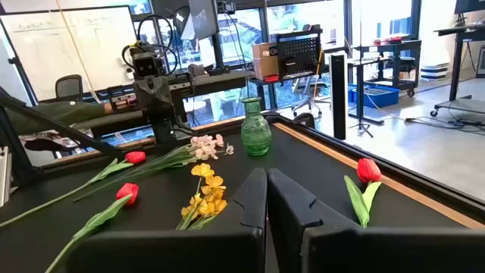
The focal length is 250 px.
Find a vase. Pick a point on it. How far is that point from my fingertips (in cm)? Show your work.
Where the fingertips would meet: pixel (271, 179), depth ≈ 10.9 cm
Vase: pixel (255, 128), depth ≈ 58.9 cm
Ahead = object depth - fingertip depth = 58.9 - 10.9 = 48.0 cm
Right of the fingertips ≈ 0.7 cm
Down from the fingertips ≈ -3.9 cm
Straight-line distance = √(ahead² + right² + down²) = √(48.0² + 0.7² + (-3.9)²) = 48.2 cm
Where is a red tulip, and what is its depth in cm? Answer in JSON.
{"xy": [369, 174], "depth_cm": 41.5}
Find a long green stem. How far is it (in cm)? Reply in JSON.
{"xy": [70, 193], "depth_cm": 55.4}
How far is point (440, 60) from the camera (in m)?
4.31
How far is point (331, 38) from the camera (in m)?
4.11
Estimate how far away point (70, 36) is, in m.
2.70
